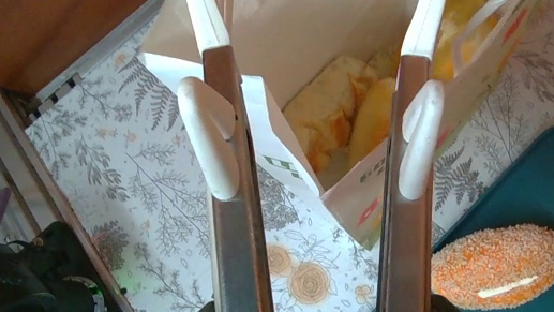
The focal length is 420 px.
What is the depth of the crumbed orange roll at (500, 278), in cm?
32.3
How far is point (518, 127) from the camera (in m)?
0.396
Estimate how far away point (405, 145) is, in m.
0.084
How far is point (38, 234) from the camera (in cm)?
47.2
